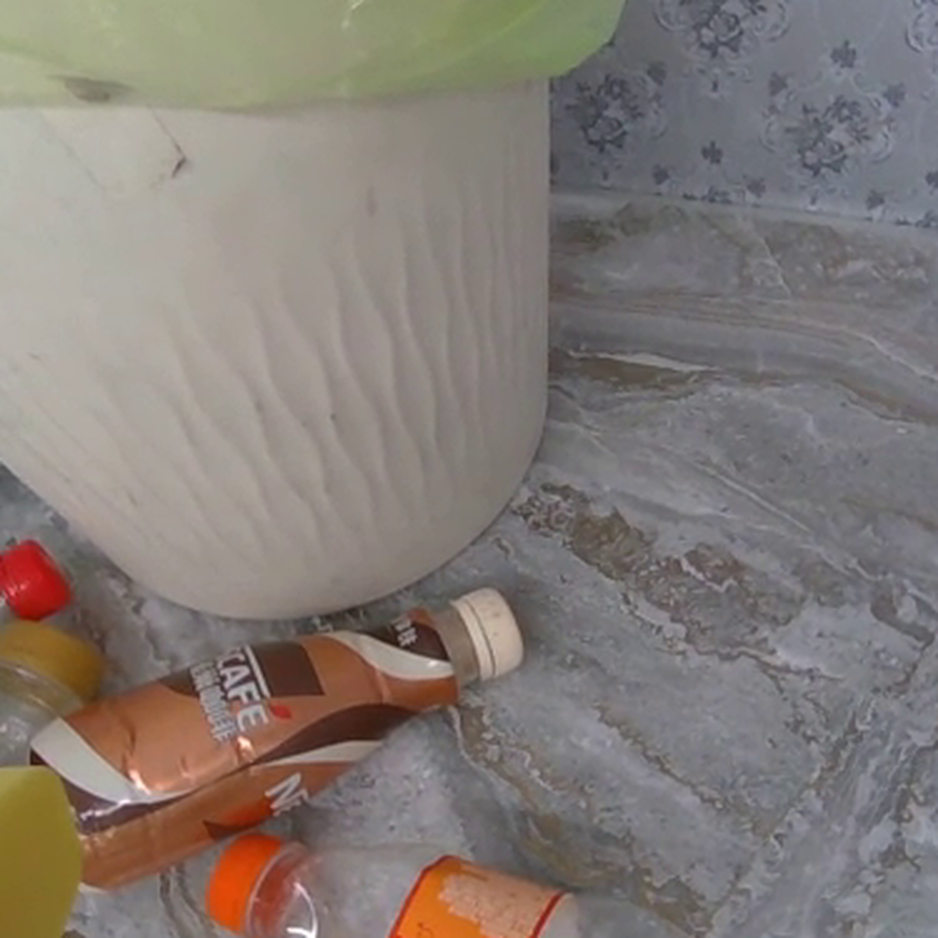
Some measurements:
Operator: To move the brown bottle at <181, 761> closer to the middle of the picture, which way would it have to go, right or left?
Robot: right
Operator: Would the brown bottle at <181, 761> sit on the left once the photo is rotated through 180 degrees?
Robot: no
